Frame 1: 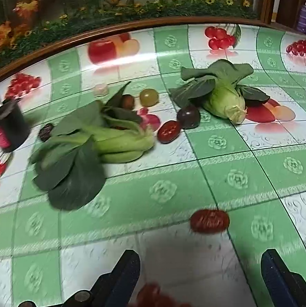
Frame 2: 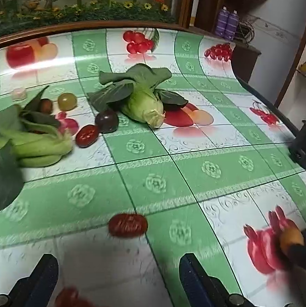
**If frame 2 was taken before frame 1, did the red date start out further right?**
no

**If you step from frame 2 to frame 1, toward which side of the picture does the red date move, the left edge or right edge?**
right edge

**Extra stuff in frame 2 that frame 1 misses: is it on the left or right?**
right

